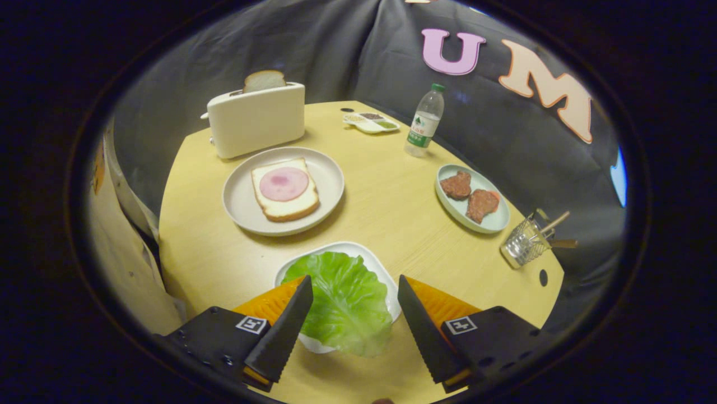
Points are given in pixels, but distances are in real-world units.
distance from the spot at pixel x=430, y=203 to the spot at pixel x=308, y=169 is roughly 0.254 m
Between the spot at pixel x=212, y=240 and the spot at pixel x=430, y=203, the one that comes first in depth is the spot at pixel x=212, y=240.
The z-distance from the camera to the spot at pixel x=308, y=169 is 0.336 m.
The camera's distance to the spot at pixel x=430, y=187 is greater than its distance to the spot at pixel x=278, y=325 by 0.317 m.
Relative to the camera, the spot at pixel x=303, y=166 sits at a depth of 0.318 m.
